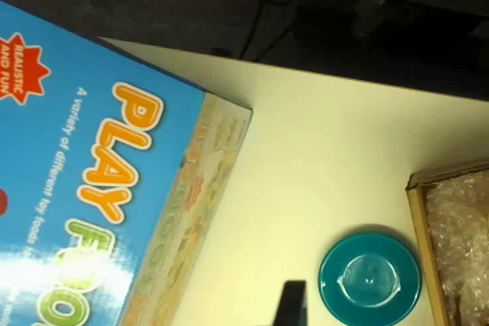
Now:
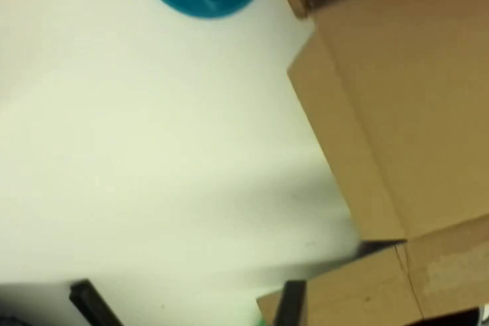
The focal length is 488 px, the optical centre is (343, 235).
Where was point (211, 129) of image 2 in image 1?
out of view
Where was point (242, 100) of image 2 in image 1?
out of view
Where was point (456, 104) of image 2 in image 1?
out of view
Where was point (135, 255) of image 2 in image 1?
out of view
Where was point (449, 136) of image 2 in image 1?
out of view
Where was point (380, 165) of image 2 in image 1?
out of view
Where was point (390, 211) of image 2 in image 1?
out of view
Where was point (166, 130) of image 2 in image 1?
out of view
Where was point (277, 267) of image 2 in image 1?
out of view
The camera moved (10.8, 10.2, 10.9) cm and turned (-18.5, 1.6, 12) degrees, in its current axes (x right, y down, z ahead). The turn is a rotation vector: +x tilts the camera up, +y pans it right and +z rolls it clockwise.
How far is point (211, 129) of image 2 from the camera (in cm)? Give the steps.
In image 1: out of view, so can't triangulate
Depth ~ 42.3 cm
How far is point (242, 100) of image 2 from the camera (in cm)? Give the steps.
In image 1: out of view, so can't triangulate
Depth ~ 41.4 cm
